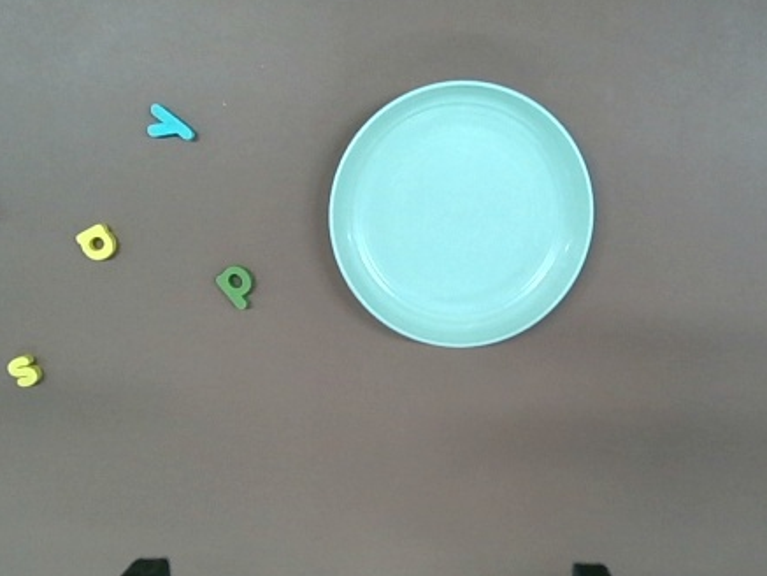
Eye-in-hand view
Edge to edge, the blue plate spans 197 millimetres.
